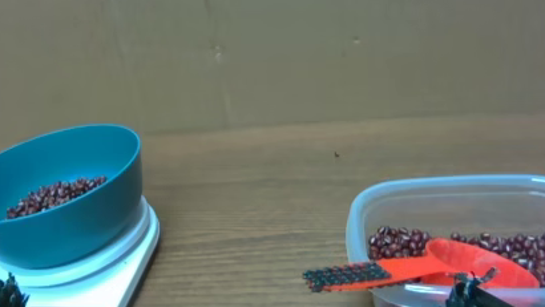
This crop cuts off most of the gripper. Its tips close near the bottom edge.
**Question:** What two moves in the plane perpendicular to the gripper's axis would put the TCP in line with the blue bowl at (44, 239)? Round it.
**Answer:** 15 cm left, 13 cm down.

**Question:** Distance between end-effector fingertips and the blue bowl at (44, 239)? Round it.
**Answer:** 27 cm.

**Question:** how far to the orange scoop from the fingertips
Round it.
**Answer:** 23 cm.

